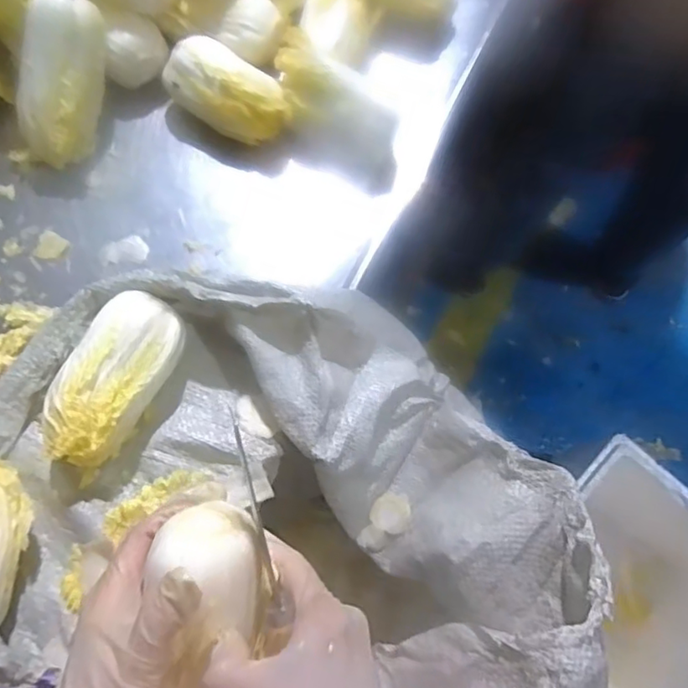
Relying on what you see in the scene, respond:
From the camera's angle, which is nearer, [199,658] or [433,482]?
[199,658]

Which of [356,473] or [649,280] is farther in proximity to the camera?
[649,280]

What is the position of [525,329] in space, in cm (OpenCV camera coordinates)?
(40.5, -3.3, 132.0)

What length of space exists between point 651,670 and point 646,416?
1.609ft

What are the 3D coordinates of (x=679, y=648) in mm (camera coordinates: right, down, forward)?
(610, 553, 1093)

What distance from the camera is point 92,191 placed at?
589 millimetres

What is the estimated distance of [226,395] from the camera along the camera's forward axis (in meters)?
0.530

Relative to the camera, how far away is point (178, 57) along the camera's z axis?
1.896 ft

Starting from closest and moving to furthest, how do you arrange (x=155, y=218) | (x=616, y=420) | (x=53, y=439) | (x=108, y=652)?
(x=108, y=652)
(x=53, y=439)
(x=155, y=218)
(x=616, y=420)

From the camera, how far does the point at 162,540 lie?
317mm

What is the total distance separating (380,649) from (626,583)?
0.926 metres

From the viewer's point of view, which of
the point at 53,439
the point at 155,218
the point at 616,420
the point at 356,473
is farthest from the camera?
the point at 616,420

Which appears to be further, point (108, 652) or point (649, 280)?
point (649, 280)

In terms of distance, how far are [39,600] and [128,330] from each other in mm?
226

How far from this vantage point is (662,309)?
132.2 centimetres

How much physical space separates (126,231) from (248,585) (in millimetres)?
386

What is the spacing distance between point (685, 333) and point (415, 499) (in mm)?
1033

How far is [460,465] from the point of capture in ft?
1.775

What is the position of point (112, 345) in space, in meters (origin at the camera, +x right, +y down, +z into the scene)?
(-0.188, 0.001, 0.477)

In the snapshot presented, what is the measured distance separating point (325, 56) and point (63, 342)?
0.364m

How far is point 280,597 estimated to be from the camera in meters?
0.337

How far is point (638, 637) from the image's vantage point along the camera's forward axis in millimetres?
1126

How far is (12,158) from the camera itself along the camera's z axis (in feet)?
1.952
